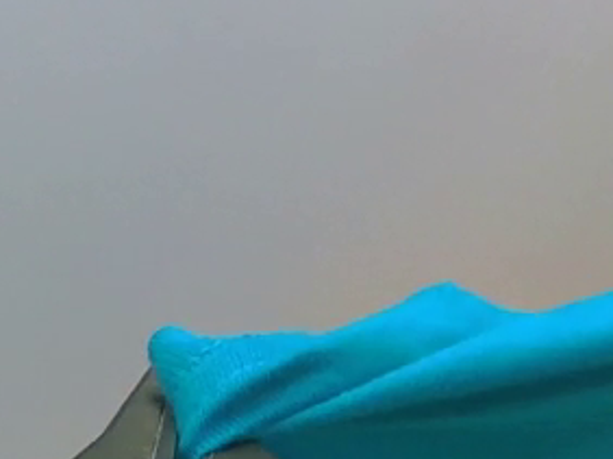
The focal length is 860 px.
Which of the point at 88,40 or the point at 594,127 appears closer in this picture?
the point at 88,40

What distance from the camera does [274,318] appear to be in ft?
2.423

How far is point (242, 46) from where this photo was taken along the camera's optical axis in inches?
24.94

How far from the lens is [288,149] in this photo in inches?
26.94

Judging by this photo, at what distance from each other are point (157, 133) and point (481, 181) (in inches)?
12.43

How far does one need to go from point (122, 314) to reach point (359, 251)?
0.714 feet

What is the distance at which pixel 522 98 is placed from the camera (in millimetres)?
783

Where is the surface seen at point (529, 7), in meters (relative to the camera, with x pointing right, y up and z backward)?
(0.181, 0.182, -0.746)

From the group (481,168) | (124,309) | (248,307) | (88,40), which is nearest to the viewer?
(88,40)

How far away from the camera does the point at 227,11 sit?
2.026 feet

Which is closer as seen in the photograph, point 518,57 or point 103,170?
point 103,170

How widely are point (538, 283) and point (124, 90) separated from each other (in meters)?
0.478

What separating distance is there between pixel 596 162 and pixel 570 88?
3.54 inches

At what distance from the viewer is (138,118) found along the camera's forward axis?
2.012ft

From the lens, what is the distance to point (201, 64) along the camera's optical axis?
0.622 m

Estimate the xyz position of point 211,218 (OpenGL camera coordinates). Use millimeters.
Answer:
(-75, 8, -672)

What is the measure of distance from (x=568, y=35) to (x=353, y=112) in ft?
0.705

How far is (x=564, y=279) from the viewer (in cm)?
89.8

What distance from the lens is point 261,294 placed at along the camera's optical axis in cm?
72.3

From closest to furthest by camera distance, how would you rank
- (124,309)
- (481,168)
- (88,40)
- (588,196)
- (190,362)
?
(190,362) < (88,40) < (124,309) < (481,168) < (588,196)

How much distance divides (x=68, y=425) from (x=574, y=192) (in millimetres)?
521

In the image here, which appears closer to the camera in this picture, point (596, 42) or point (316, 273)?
point (316, 273)

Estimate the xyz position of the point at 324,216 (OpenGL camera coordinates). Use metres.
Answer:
(0.014, 0.010, -0.725)
